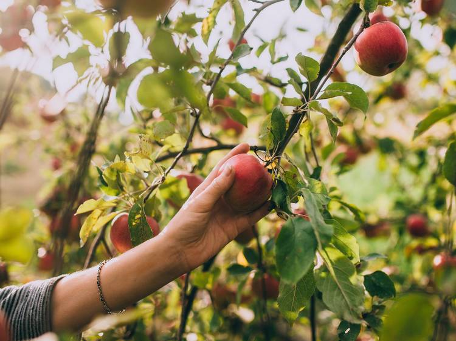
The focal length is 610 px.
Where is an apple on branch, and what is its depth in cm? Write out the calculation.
Location: (380, 48)
Endpoints: (362, 70), (399, 27)
Apparent span = sqrt((399 - 362)^2 + (70 - 27)^2) = 57 px
Actual span ≈ 7.3 cm
Distance from the camera = focal length * actual span / apparent span = 610 * 7.3 / 57 = 78.1 cm
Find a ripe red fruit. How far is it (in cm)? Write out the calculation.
Location: (248, 183)
Endpoints: (248, 154), (248, 211)
Apparent span = 211 - 154 = 57 px
Actual span ≈ 7.0 cm
Distance from the camera = focal length * actual span / apparent span = 610 * 7.0 / 57 = 74.9 cm
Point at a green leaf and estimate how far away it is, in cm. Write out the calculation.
Location: (340, 286)
Endpoints: (326, 247), (355, 323)
Apparent span = sqrt((355 - 326)^2 + (323 - 247)^2) = 81 px
Actual span ≈ 8.8 cm
Distance from the camera = focal length * actual span / apparent span = 610 * 8.8 / 81 = 66.3 cm
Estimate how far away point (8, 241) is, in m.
0.453
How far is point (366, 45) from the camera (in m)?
0.795
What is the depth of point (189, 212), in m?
0.734
